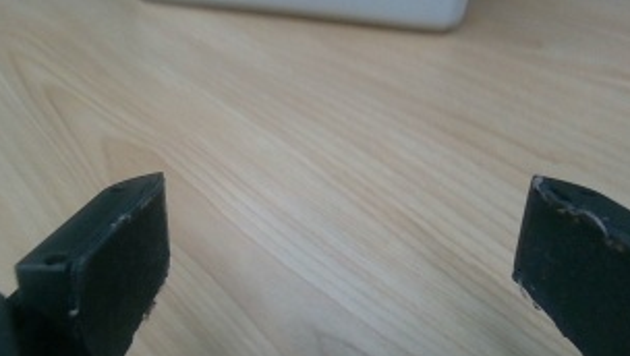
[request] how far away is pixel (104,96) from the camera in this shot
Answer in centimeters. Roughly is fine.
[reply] Somewhere near 22 centimeters.
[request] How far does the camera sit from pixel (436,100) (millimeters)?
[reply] About 224 millimeters.
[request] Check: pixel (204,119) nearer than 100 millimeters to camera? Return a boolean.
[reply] False
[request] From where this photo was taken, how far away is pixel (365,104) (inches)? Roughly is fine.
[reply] Pixel (365,104) sits about 9 inches away.
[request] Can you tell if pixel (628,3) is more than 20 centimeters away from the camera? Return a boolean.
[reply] True
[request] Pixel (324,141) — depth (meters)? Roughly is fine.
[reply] Approximately 0.20 meters.
